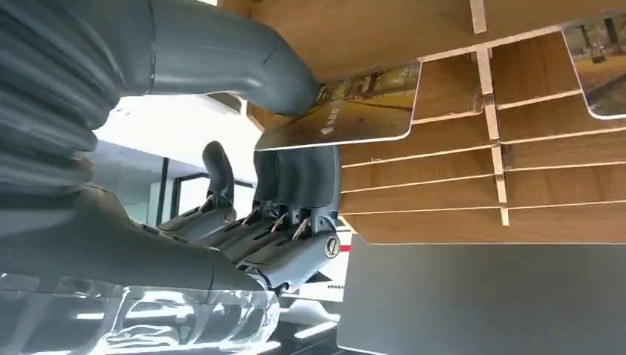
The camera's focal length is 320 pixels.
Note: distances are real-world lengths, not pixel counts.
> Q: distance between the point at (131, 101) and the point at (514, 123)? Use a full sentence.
The real-world distance between the point at (131, 101) and the point at (514, 123) is approximately 27.2 centimeters.
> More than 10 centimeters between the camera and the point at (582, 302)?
Yes.
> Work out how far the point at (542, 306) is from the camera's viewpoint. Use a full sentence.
The point at (542, 306) appears at a camera distance of 25.2 centimeters.
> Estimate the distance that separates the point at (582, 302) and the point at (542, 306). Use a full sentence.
The Euclidean distance from the point at (582, 302) to the point at (542, 306) measures 2.6 centimeters.
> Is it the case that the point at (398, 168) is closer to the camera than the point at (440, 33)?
No.
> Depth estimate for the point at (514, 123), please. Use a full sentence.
In this image, the depth of the point at (514, 123) is roughly 14.1 centimeters.
